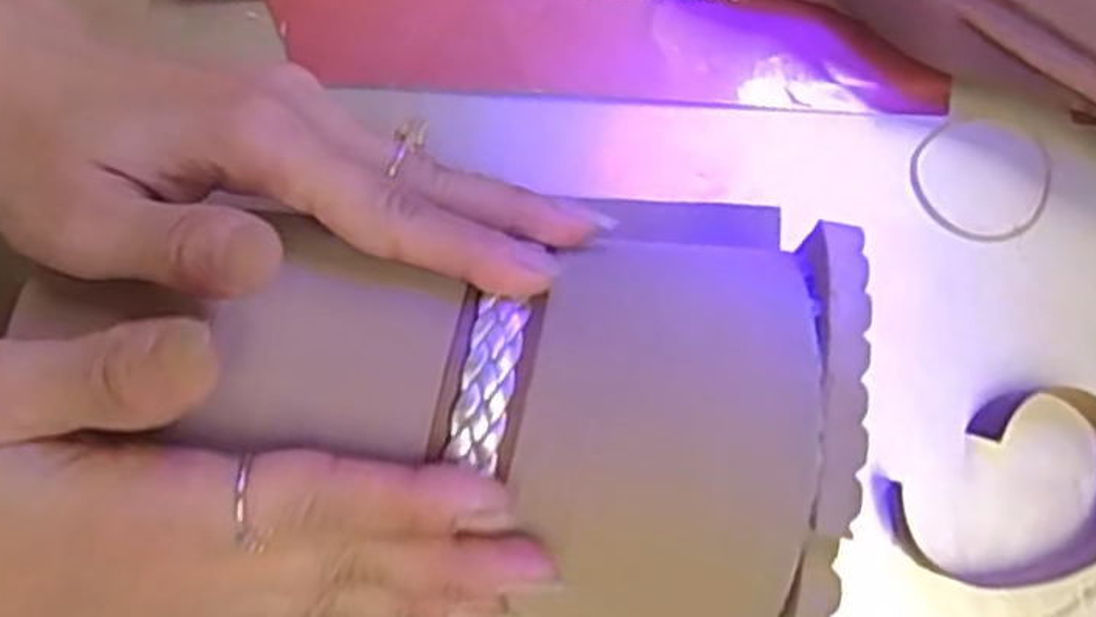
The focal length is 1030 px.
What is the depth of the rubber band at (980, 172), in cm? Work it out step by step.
Edge pixels: (907, 178), (1054, 178)
True size ≈ 5.2 cm
Size in the image = 1054 − 907 = 147 px
Distance = focal length × true size / size in the image = 1030 × 5.2 / 147 = 36.4 cm
